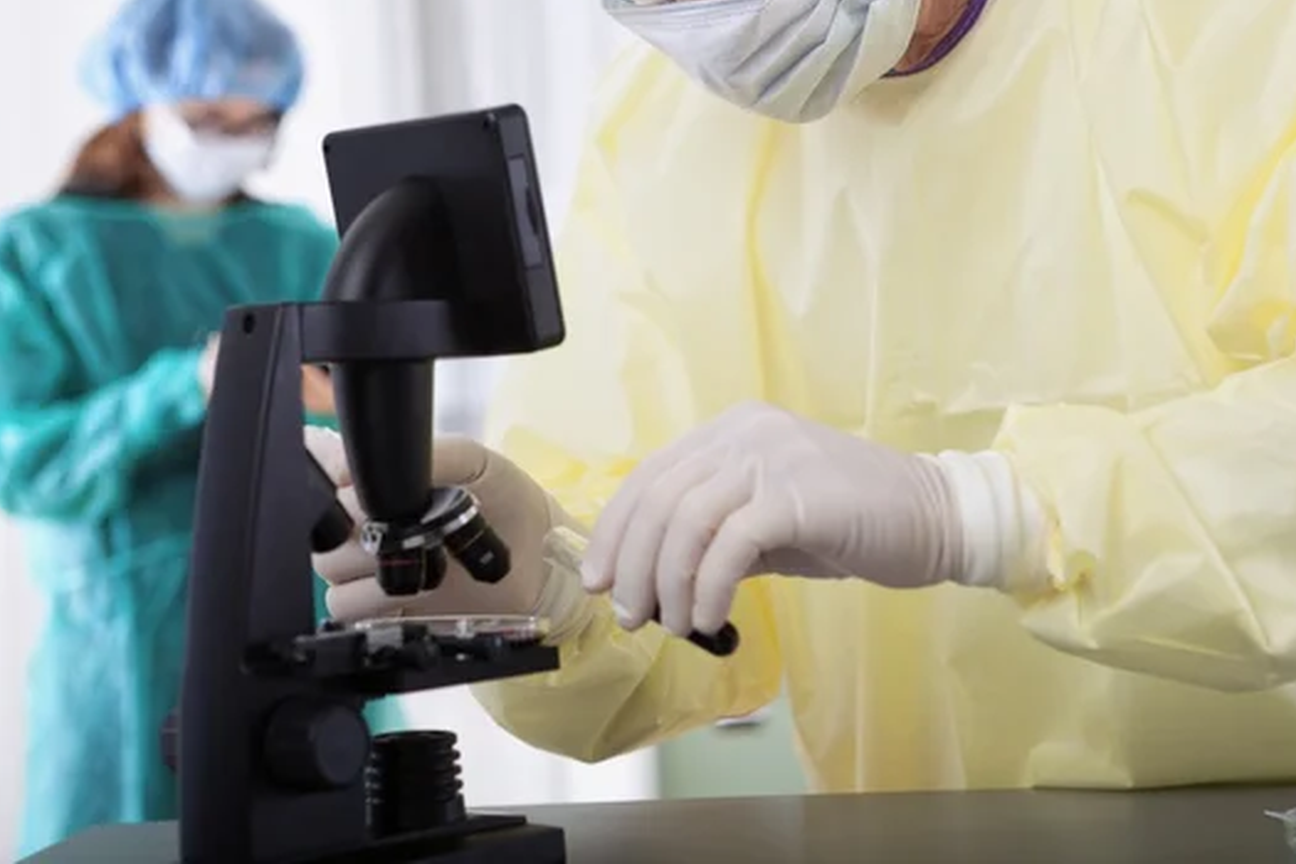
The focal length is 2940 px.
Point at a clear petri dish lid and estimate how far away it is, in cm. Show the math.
Position in the image: (465, 625)
Edges: (354, 625), (546, 628)
Apparent size = sqrt((546 - 354)**2 + (628 - 625)**2) = 192 px
True size ~ 10.4 cm
Distance = focal length * true size / apparent size = 2940 * 10.4 / 192 = 159.2 cm
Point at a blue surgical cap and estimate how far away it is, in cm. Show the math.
Position in the image: (193, 48)
Edges: (87, 50), (297, 45)
Apparent size = sqrt((297 - 87)**2 + (50 - 45)**2) = 210 px
True size ~ 22.5 cm
Distance = focal length * true size / apparent size = 2940 * 22.5 / 210 = 315.0 cm
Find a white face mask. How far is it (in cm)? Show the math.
Position in the image: (201, 159)
Edges: (144, 139), (253, 174)
Apparent size = sqrt((253 - 144)**2 + (174 - 139)**2) = 114 px
True size ~ 12.2 cm
Distance = focal length * true size / apparent size = 2940 * 12.2 / 114 = 314.6 cm
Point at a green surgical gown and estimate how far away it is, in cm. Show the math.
Position in the image: (112, 462)
Edges: (72, 833), (137, 206)
Apparent size = sqrt((137 - 72)**2 + (833 - 206)**2) = 630 px
True size ~ 64.5 cm
Distance = focal length * true size / apparent size = 2940 * 64.5 / 630 = 301.0 cm
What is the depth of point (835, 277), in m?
1.89
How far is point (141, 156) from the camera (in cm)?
317.5
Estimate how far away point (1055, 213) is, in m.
1.80
